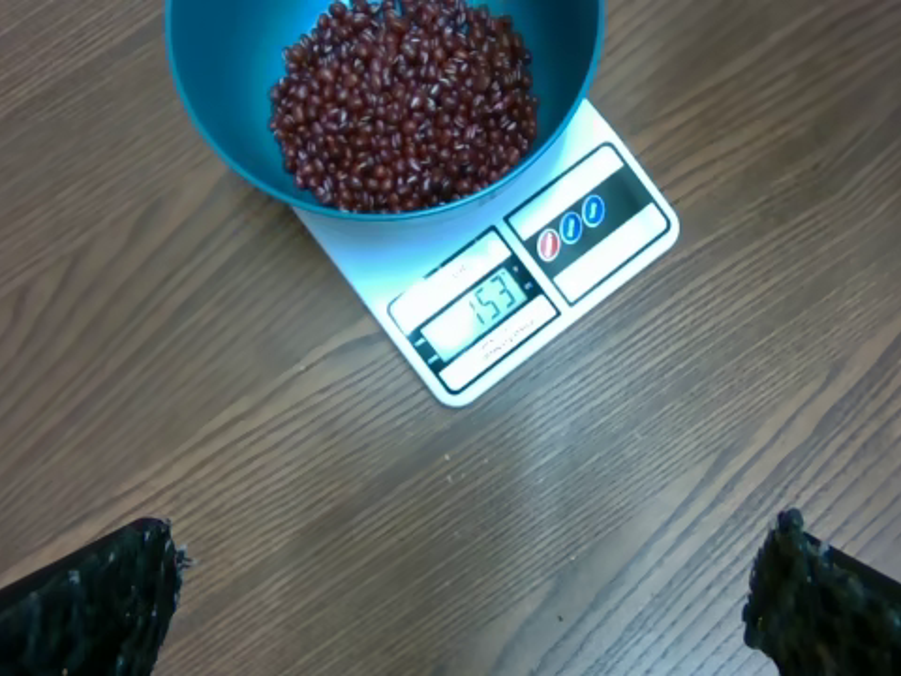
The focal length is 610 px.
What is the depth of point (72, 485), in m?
0.309
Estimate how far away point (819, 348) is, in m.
0.317
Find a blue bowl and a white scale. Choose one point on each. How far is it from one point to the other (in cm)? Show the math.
Blue bowl: at (229, 36), depth ≈ 26.1 cm
White scale: at (479, 278), depth ≈ 30.1 cm
Gap in the image plane ≈ 14.8 cm
Depth gap = 30.1 - 26.1 = 4.0 cm
Total distance = sqrt(gap in the image plane^2 + depth gap^2) = sqrt(14.8^2 + 4.0^2) = 15.3 cm
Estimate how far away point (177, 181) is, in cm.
32.9
